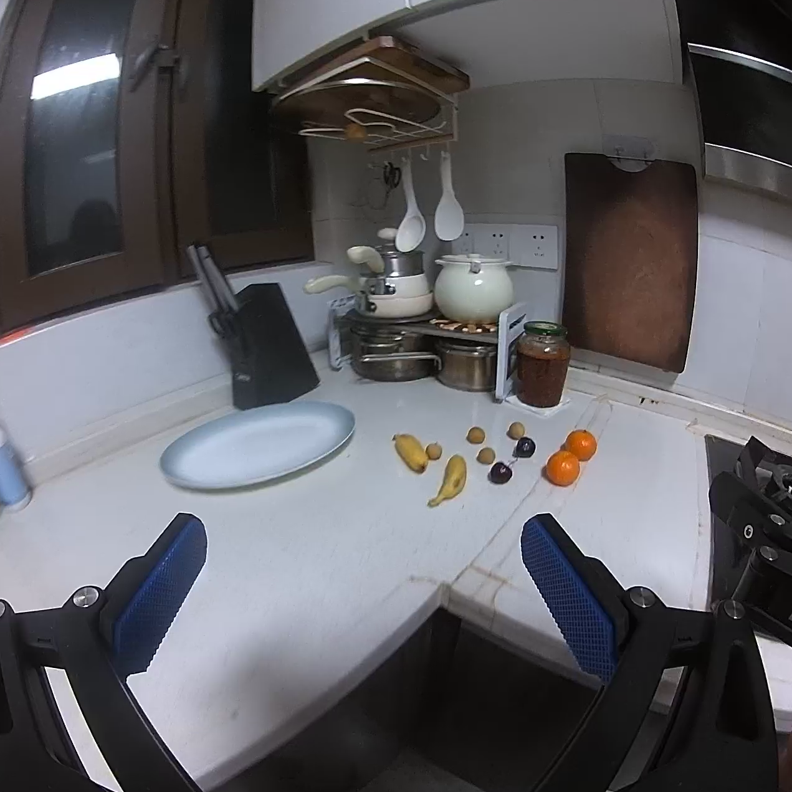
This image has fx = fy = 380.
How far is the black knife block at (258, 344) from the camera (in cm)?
72.9
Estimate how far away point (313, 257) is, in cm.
91.6
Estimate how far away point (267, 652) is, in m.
0.265
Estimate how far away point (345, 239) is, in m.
0.876
